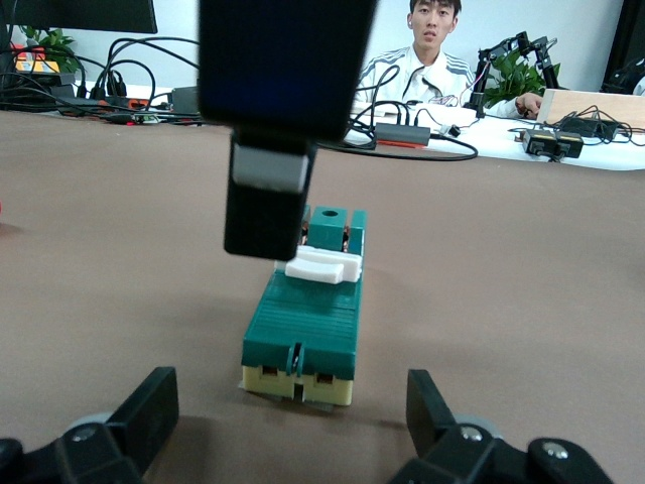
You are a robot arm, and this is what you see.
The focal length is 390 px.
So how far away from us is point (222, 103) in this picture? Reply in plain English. Point (222, 103) sits 3.7 inches from the camera.
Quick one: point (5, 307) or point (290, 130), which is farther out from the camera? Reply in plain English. For point (290, 130) versus point (5, 307), the deeper object is point (5, 307).
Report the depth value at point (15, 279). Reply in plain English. From the viewpoint of this photo, point (15, 279) is 8.7 inches away.
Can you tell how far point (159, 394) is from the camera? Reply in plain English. In camera coordinates, point (159, 394) has a depth of 5.3 inches.
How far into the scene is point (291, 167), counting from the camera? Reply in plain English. The range from the camera to point (291, 167) is 4.3 inches.
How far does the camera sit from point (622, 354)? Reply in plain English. Measured from the camera, point (622, 354) is 7.7 inches away.
